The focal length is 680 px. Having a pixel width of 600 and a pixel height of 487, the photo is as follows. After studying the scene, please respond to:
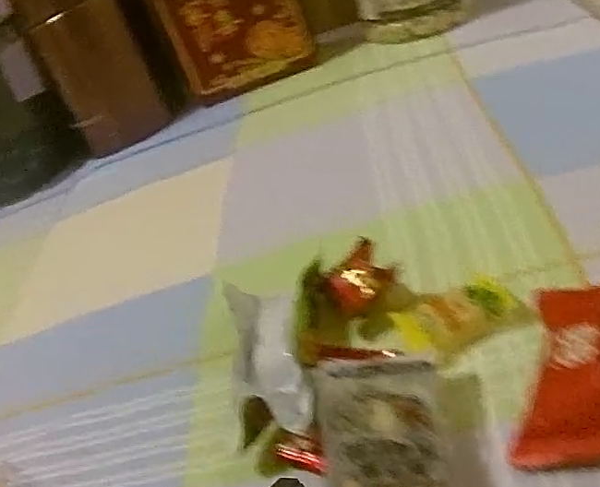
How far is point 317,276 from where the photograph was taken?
0.992 ft

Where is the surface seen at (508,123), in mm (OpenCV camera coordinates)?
(122, -74, 396)

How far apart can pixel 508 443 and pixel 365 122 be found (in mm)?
292

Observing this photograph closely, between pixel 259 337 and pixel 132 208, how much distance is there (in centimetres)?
25.1

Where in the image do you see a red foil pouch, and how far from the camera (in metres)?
(586, 377), 0.196 metres

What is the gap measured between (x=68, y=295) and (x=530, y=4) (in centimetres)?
43.7

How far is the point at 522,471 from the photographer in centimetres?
20.7

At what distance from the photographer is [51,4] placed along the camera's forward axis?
21.78 inches

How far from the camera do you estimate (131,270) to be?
426 mm

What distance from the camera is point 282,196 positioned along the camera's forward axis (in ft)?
1.39

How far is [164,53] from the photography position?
2.040 feet

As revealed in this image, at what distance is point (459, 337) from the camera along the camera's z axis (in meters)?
0.26

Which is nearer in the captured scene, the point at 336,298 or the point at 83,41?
the point at 336,298

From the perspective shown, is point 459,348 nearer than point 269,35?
Yes

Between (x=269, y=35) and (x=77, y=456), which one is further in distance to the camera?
(x=269, y=35)

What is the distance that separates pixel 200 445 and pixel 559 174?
218 millimetres

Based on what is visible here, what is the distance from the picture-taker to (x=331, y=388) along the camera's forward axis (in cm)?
23.3

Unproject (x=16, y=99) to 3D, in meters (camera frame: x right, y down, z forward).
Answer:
(-0.270, -0.138, 0.602)
